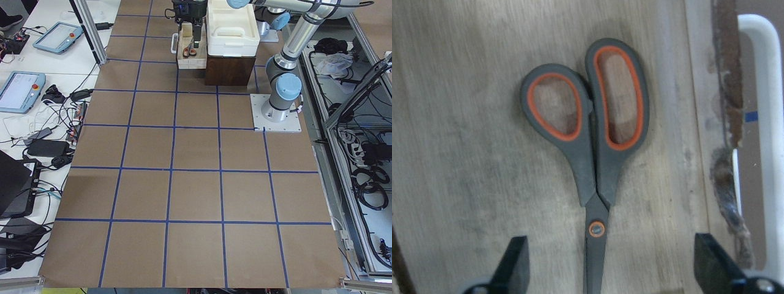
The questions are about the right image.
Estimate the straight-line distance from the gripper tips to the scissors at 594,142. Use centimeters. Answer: 7.7 cm
